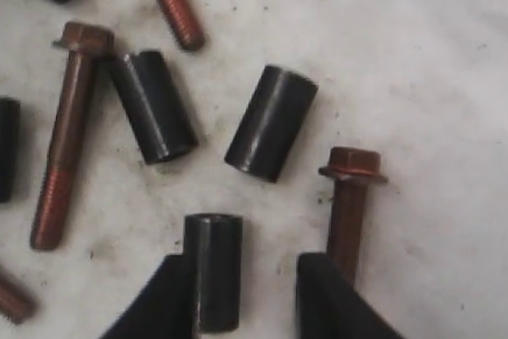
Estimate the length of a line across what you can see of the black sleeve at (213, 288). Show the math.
Physical span ≈ 3.4 cm
Edge pixels: (213, 213), (213, 333)
Span in the image = 333 − 213 = 120 px
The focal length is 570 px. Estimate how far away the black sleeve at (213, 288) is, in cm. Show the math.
Depth = focal length × physical span ÷ span in the image = 570 × 3.4 ÷ 120 = 16.1 cm
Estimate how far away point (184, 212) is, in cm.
18.3
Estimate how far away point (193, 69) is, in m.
0.186
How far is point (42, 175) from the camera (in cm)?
18.7
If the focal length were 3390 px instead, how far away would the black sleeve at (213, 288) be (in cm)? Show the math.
Depth = focal length × physical span ÷ span in the image = 3390 × 3.4 ÷ 120 = 96.0 cm
